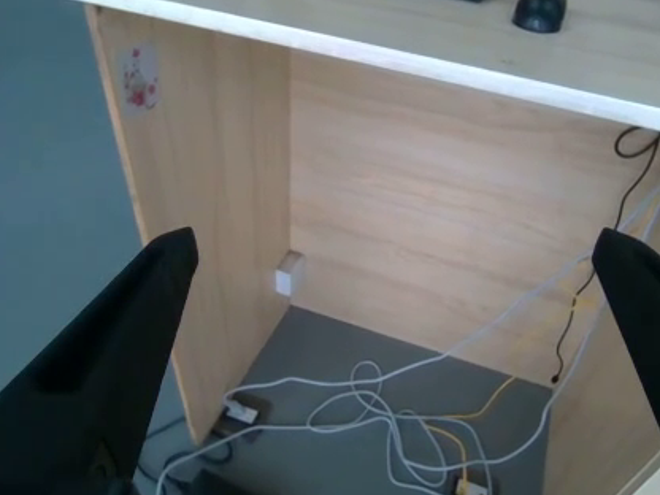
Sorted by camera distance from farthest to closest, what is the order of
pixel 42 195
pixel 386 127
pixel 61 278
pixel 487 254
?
pixel 42 195 → pixel 61 278 → pixel 487 254 → pixel 386 127

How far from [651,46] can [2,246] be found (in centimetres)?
160.3

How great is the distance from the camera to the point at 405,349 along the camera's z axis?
4.294 ft

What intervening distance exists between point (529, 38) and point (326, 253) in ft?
2.627

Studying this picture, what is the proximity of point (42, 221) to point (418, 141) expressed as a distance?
1.180 m

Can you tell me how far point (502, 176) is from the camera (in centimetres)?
96.9

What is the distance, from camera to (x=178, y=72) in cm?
70.9

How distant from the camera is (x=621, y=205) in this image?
2.994 feet

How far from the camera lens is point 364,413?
1.187 metres

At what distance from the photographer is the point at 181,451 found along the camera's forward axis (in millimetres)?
1109

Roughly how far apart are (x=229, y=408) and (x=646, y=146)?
972 mm

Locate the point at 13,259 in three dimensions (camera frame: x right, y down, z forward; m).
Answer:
(-0.855, 0.035, 1.485)

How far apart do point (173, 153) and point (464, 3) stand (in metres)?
0.426

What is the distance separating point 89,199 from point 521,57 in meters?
1.491

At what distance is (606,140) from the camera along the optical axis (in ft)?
2.813

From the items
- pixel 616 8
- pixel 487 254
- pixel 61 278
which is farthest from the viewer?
pixel 61 278

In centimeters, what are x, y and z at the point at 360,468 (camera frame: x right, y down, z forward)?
(7.1, 47.5, 109.8)

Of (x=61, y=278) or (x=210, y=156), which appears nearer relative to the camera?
(x=210, y=156)

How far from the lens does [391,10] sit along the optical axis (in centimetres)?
53.6

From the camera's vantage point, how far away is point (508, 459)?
3.628 feet

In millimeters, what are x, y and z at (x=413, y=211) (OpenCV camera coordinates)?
(180, -71, 1089)

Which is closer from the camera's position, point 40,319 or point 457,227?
point 457,227

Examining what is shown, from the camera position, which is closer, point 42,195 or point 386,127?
point 386,127
